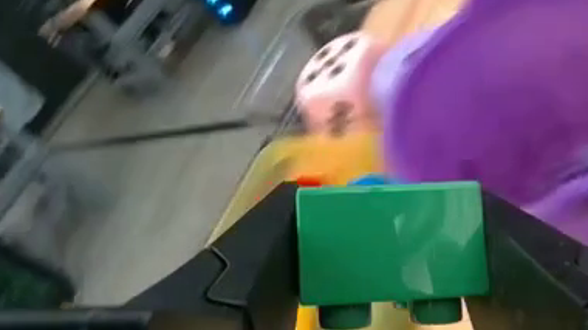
Please tell me the depth of the green brick as seen from the camera. Report lengths in centimetres. Roughly is fine. Format: JSON
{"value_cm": 8}
For my lab report, what is the width of the green brick, in centimetres? Roughly is fine. Format: JSON
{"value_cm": 2}
How much length does the green brick have, in centimetres? Roughly is fine. Format: JSON
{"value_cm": 3}
